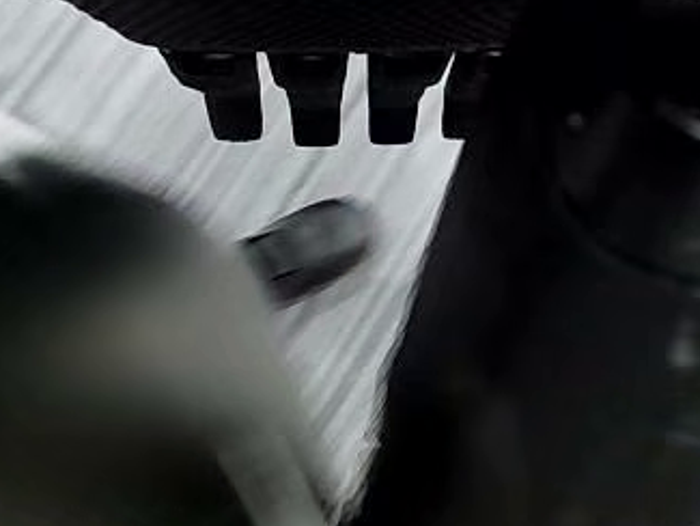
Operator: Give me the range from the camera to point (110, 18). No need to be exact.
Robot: 87mm
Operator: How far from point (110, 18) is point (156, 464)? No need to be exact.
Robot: 66mm
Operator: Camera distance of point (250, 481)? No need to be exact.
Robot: 111mm
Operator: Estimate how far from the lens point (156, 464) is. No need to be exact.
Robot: 103mm
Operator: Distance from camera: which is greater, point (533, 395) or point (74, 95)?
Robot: point (74, 95)
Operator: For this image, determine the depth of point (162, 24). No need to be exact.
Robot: 82mm
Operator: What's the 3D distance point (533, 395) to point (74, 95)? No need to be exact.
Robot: 652mm
